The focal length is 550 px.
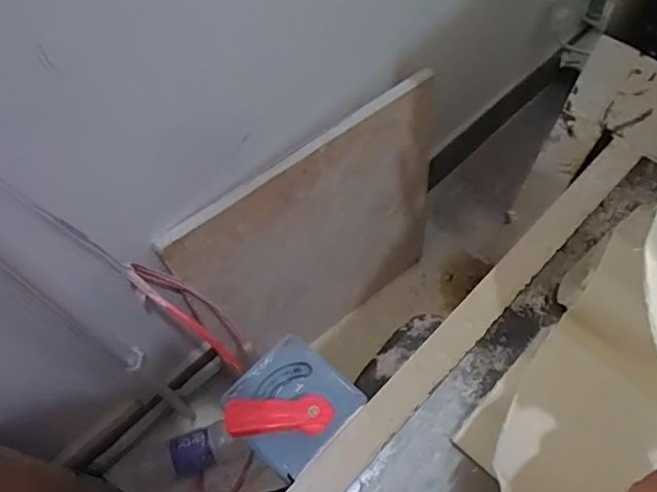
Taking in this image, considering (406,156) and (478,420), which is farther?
(406,156)

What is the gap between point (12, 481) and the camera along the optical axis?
0.594 meters

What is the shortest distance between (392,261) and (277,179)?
43.5 cm

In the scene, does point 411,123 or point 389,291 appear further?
point 389,291

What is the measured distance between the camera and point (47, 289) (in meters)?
0.643

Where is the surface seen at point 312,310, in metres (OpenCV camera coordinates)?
(-0.028, 0.120, 1.025)

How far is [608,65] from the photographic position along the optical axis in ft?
1.799

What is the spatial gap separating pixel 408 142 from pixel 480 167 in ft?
1.636

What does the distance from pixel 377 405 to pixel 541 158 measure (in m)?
0.403

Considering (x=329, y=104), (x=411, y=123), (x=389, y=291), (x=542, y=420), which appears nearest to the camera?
(x=542, y=420)

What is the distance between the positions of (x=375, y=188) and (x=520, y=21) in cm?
62.3

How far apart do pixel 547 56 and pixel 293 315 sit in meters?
0.863

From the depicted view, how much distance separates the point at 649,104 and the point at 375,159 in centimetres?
40.4

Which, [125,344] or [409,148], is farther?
[409,148]

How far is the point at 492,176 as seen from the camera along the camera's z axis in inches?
52.69

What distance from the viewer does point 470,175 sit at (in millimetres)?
1335

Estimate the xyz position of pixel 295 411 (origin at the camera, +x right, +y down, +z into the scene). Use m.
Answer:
(-0.025, 0.128, 0.425)

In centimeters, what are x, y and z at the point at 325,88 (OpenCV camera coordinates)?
(-0.3, -21.1, 74.7)

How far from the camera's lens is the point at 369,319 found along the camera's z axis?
3.800 ft

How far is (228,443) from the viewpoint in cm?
96.7

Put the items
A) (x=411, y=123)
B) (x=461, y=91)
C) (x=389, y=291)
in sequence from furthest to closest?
1. (x=461, y=91)
2. (x=389, y=291)
3. (x=411, y=123)

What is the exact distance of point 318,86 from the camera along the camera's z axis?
0.736 meters

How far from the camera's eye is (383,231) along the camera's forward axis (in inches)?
40.11
